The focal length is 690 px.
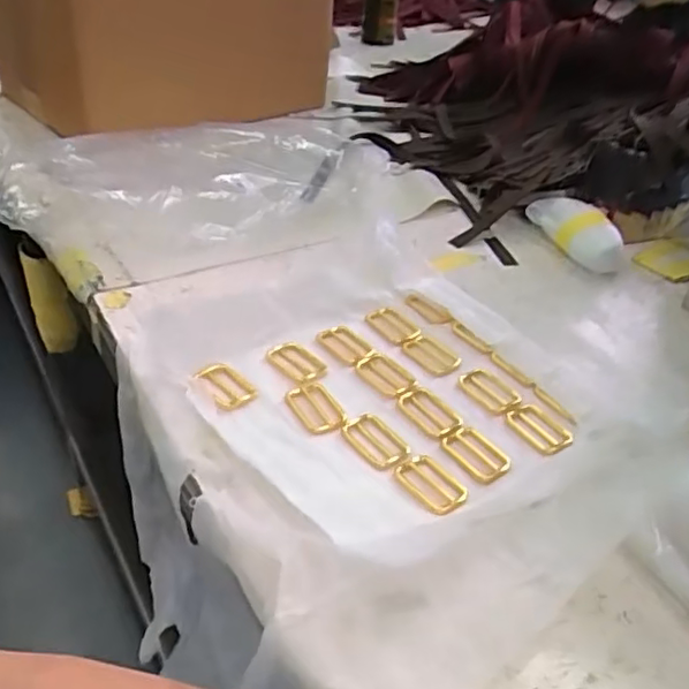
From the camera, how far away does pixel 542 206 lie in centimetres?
72.1

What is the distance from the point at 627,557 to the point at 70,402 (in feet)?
3.28

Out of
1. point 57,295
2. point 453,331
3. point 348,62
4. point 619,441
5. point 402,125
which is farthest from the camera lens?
point 348,62

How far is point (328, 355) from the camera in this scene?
21.04 inches

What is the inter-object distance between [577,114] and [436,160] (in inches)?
7.25

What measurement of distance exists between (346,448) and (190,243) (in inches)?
11.75

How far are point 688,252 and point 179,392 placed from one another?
0.56 m

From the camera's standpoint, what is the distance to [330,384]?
0.51m

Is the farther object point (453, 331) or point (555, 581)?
point (453, 331)

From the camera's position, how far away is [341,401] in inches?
19.34

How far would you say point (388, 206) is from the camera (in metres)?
0.73

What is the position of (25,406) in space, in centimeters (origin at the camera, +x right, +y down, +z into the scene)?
(-80.0, 15.5, 174.4)

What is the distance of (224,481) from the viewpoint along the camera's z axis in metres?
0.42

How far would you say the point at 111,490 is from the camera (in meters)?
1.18

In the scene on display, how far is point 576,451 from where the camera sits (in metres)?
0.46

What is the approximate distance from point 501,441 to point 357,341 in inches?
5.38

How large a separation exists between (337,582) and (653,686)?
16.6cm

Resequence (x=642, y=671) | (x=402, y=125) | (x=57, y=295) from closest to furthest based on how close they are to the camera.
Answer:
(x=642, y=671) → (x=402, y=125) → (x=57, y=295)

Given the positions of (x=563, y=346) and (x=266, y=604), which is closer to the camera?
(x=266, y=604)

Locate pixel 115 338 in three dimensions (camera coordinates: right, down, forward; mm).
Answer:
(-174, -5, 528)

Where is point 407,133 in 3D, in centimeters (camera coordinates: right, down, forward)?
(8.3, -27.8, 91.3)

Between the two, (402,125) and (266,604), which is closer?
(266,604)

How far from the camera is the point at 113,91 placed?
4.019 ft
